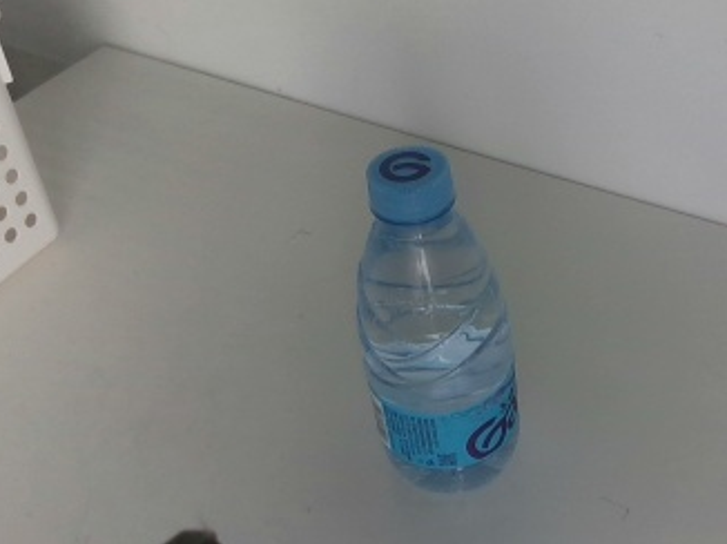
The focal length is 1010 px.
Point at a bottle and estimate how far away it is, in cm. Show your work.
Pixel: (433, 322)
Edges: (359, 331), (504, 306)
Span in the image = √((504 - 359)² + (331 - 306)²) = 147 px
Physical span ≈ 6.0 cm
Distance = focal length × physical span / span in the image = 1010 × 6.0 / 147 = 41.2 cm
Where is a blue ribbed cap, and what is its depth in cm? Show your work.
Pixel: (409, 172)
Edges: (369, 186), (453, 186)
Span in the image = 453 - 369 = 84 px
Physical span ≈ 3.1 cm
Distance = focal length × physical span / span in the image = 1010 × 3.1 / 84 = 37.3 cm
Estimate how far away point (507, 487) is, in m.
0.470
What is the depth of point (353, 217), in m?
0.621
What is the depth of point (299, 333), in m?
0.549
